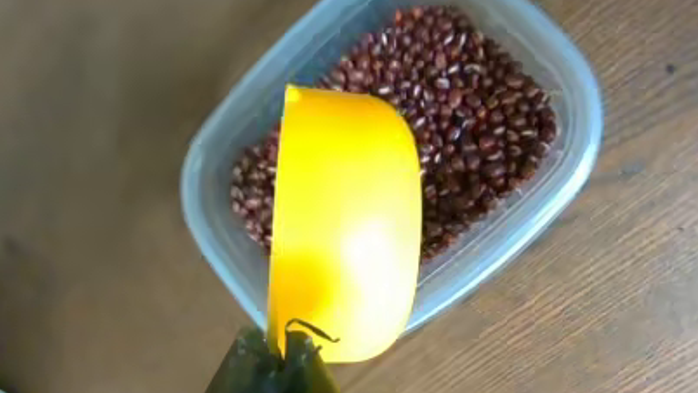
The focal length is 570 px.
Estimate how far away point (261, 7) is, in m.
0.32
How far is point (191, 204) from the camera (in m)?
0.24
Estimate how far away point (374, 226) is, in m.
0.11
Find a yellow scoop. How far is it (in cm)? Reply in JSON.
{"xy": [344, 253], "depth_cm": 10.5}
